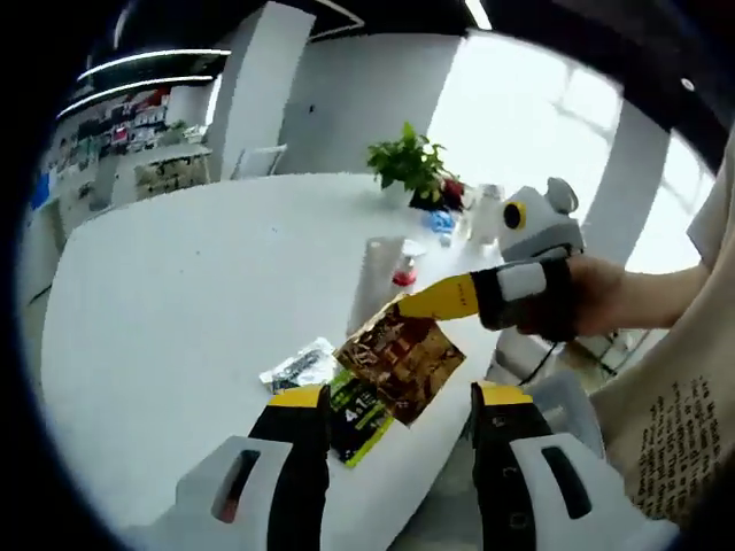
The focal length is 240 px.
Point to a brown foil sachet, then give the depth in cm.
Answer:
(402, 362), 13.9 cm

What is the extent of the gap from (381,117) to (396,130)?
9.59 inches

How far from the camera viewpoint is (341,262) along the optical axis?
0.55 m

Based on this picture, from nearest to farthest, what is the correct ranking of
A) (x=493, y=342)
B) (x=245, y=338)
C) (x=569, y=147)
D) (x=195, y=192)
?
(x=245, y=338) → (x=493, y=342) → (x=195, y=192) → (x=569, y=147)

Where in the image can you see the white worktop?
(172, 311)

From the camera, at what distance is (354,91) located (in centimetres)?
218.4

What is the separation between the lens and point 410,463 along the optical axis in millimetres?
228

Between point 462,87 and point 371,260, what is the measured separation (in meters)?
2.65

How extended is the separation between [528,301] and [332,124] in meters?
3.09

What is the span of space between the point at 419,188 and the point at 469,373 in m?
0.86

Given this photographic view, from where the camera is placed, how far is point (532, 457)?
4.9cm

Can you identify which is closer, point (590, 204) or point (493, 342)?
point (493, 342)

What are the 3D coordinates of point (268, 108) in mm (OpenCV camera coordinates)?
(-1334, -1870, 1869)

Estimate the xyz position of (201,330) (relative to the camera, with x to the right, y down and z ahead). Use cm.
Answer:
(-28.3, 7.2, 27.5)

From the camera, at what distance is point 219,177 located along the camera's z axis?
1904mm

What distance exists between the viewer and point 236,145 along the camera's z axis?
1.84 metres

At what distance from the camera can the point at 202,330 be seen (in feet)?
0.91

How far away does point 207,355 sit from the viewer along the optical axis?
249 millimetres
